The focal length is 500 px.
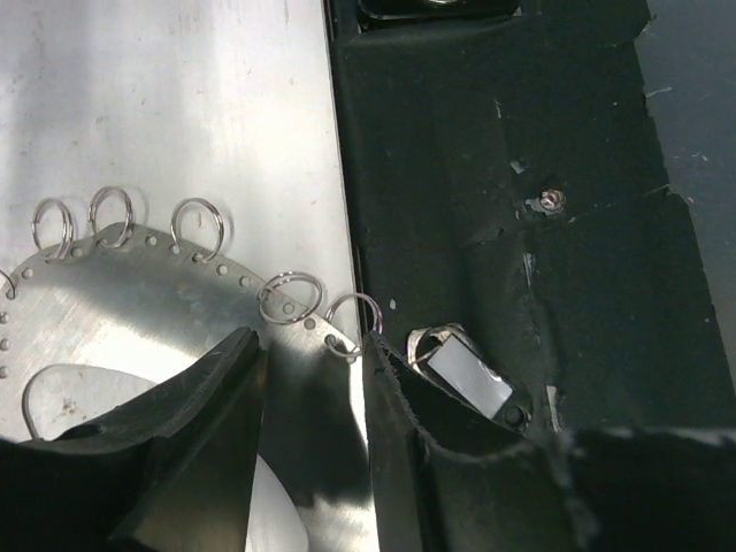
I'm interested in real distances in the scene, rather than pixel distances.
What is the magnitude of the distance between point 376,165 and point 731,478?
17.6 centimetres

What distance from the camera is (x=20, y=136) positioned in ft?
0.603

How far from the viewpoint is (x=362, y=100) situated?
203 mm

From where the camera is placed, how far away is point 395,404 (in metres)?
0.089

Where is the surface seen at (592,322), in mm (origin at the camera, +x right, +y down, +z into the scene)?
(84, 18, 195)

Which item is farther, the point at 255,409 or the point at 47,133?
the point at 47,133

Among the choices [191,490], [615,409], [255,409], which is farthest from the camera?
[615,409]

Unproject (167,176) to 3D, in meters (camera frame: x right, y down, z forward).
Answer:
(-0.078, -0.039, 0.188)

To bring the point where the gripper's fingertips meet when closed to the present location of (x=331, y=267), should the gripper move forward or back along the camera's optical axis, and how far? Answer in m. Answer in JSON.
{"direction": "forward", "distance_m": 0.040}

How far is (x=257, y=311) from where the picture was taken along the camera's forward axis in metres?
0.181

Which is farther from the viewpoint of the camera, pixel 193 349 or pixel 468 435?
pixel 193 349

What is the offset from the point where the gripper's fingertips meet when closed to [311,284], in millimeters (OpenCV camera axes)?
(-4, -15, 38)

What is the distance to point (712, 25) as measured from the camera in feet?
0.753

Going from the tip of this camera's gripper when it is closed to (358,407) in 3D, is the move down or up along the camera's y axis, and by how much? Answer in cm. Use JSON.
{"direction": "down", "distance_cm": 2.9}

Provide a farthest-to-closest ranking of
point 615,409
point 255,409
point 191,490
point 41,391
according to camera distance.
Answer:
1. point 615,409
2. point 41,391
3. point 255,409
4. point 191,490

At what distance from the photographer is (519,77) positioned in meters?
0.212

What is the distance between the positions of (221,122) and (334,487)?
145 millimetres

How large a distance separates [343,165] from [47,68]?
12.6cm

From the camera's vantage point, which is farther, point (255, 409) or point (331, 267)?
point (331, 267)

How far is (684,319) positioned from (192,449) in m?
0.194

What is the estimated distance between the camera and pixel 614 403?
0.621 feet

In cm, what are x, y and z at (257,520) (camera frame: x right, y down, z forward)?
(-3.8, 8.4, 16.7)

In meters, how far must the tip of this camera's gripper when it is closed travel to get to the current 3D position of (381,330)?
0.043

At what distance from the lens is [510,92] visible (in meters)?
0.210

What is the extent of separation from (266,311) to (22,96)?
0.132 m

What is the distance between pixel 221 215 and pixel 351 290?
0.186 ft

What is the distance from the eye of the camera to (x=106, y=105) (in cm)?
19.0
